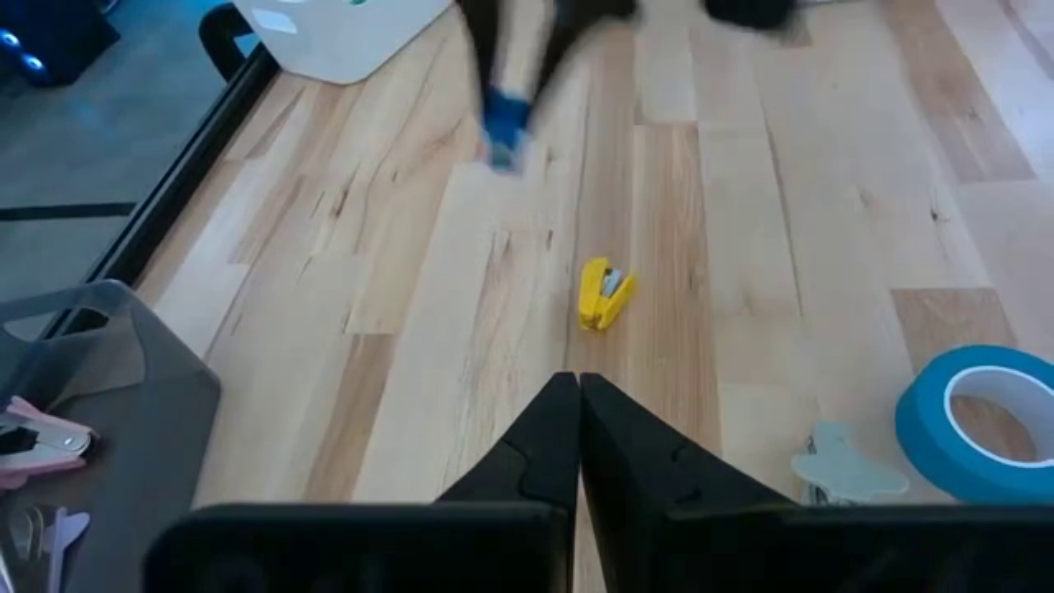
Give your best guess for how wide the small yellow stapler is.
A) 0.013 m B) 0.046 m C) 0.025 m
C

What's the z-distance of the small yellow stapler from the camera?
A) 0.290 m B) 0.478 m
A

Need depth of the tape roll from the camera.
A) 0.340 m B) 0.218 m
B

